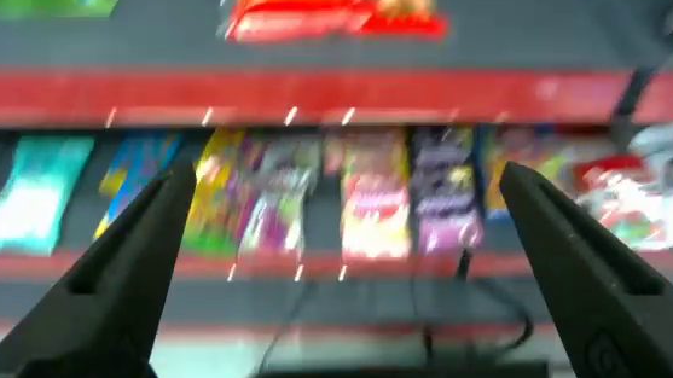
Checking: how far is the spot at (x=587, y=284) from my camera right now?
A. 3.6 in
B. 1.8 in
A
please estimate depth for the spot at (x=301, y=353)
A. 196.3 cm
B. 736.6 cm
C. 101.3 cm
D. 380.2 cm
C
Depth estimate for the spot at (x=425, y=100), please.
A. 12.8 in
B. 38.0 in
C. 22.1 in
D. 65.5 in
A
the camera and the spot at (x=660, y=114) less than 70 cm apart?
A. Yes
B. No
A
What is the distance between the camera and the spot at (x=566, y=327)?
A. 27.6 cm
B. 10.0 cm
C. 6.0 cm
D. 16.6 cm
B
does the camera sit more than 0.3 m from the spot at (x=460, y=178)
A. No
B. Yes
B
